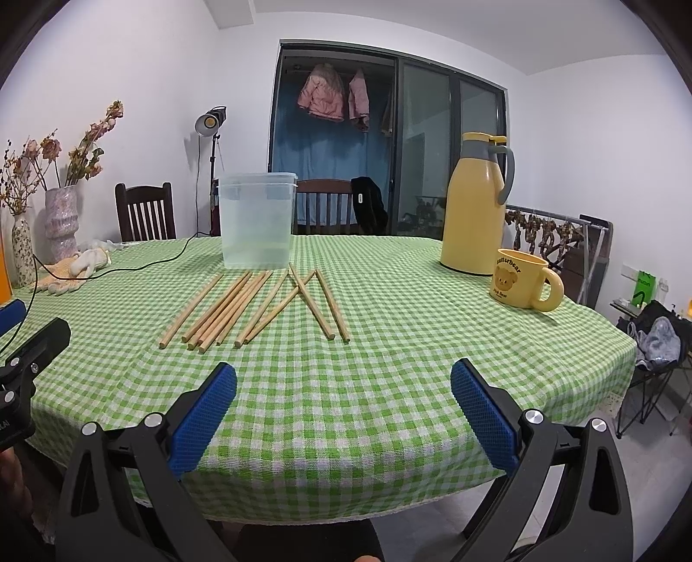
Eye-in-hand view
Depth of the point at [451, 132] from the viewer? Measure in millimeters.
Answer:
roughly 2113 mm
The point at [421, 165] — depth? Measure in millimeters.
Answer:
roughly 2235 mm
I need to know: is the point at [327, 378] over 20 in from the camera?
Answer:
no
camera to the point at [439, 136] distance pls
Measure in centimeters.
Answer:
roughly 213.7 cm
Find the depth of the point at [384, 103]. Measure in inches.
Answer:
roughly 106.9 in
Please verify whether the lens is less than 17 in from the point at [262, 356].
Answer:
yes
